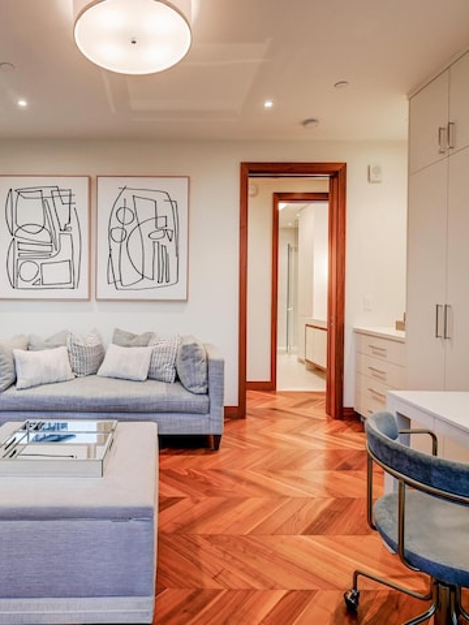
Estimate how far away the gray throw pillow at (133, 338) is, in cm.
338.7
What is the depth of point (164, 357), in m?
3.18
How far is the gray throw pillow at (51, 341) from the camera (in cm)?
333.8
